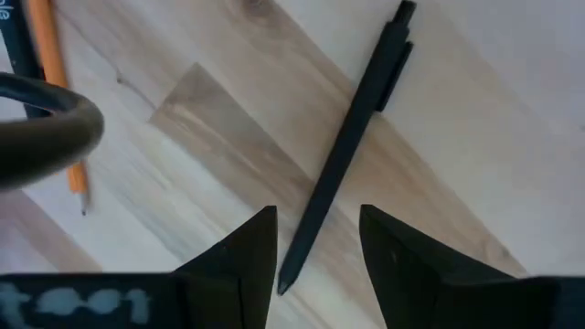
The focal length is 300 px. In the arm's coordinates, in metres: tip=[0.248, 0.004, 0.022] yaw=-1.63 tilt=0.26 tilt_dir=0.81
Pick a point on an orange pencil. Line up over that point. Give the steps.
Orange pencil: pixel (43, 23)
Going straight down, the gripper lands at: (328, 198)
Gap right in the image ≈ -0.138 m
Gap up in the image ≈ 0.083 m
Image right, in the arm's axes = (cos(yaw), sin(yaw)) = (cos(-1.63), sin(-1.63)) = (-0.059, -0.998)
Image up, in the arm's axes = (-sin(yaw), cos(yaw)) = (0.998, -0.059)
Move = gap right * image right + gap up * image up = -0.138 * (-0.059, -0.998) + 0.083 * (0.998, -0.059) = (0.091, 0.133) m
Goal = tip + move = (0.248, 0.004) + (0.091, 0.133) = (0.339, 0.137) m
Length of the move = sqrt(0.091^2 + 0.133^2) = 0.161 m
Lined up already (within 0.02 m)? 0.161 >= 0.02, so no
